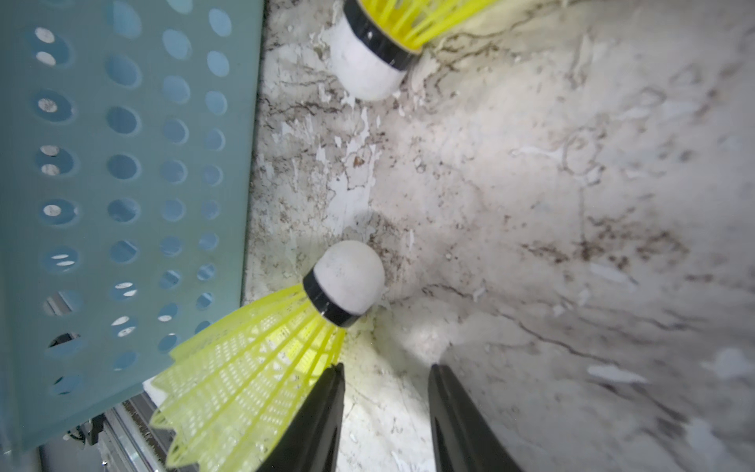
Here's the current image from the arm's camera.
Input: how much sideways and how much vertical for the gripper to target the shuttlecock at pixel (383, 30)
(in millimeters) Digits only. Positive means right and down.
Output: +0, -102
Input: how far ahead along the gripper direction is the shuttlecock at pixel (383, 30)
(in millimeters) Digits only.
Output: 26
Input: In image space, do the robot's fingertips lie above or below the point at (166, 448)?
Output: above
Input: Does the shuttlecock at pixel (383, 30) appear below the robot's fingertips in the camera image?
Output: no
